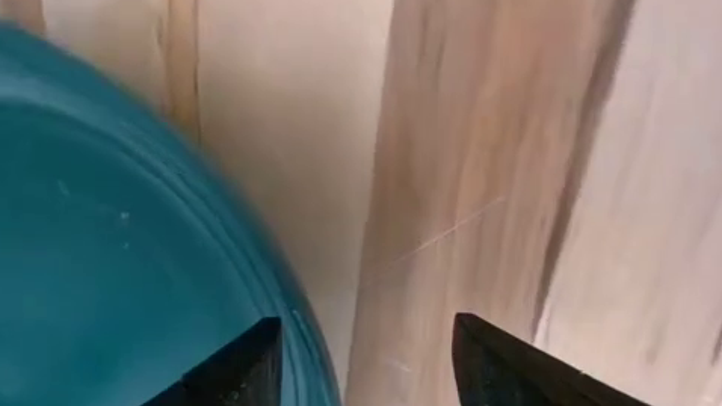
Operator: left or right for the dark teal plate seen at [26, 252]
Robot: Left
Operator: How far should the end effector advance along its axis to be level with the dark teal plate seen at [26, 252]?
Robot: 4.2 cm
